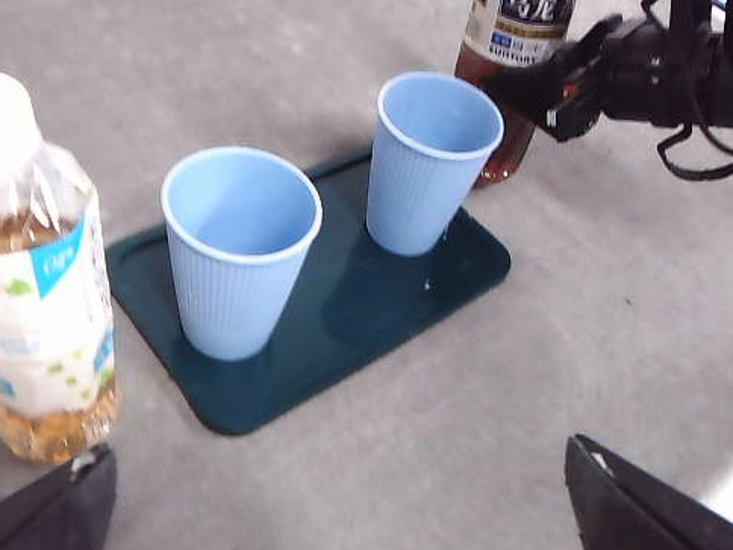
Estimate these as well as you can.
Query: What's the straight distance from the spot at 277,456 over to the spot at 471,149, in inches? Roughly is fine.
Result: 10 inches
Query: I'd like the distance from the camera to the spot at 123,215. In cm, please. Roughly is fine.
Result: 48 centimetres
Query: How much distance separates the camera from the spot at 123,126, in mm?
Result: 537 millimetres
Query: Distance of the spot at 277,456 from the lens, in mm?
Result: 392 millimetres
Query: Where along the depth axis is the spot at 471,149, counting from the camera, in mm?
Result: 484 millimetres
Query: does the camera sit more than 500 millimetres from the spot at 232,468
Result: Nope
